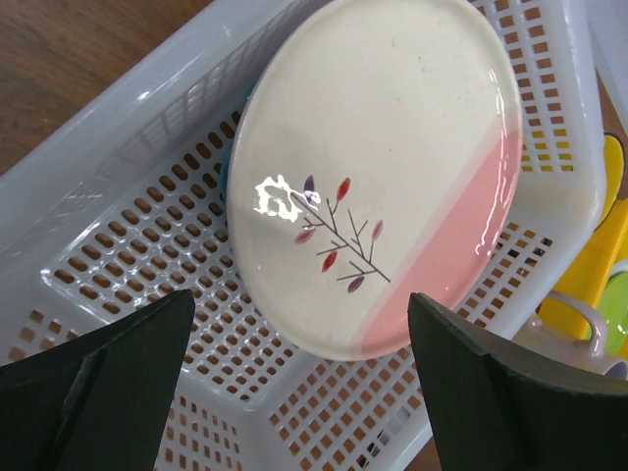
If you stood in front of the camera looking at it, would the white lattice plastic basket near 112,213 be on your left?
no
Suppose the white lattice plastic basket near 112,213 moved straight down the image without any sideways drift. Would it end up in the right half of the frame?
no
